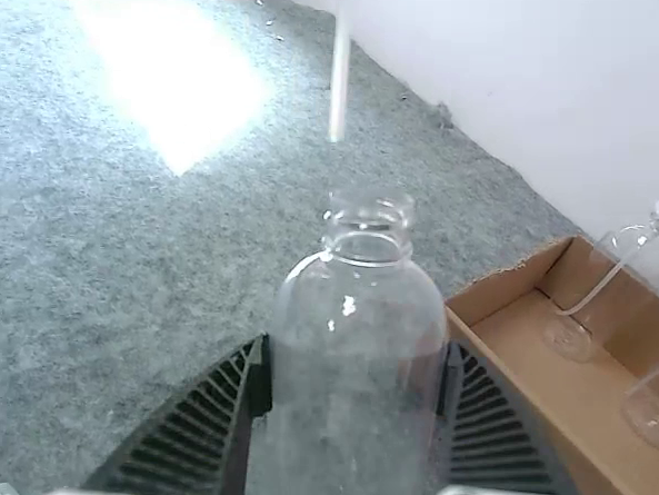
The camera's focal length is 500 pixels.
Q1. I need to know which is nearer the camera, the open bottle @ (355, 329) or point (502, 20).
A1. the open bottle @ (355, 329)

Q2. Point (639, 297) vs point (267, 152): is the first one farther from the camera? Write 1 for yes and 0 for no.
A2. 0

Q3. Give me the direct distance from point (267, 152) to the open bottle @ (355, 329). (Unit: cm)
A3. 26.7 centimetres

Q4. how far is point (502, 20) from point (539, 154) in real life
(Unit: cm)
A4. 12.3 centimetres

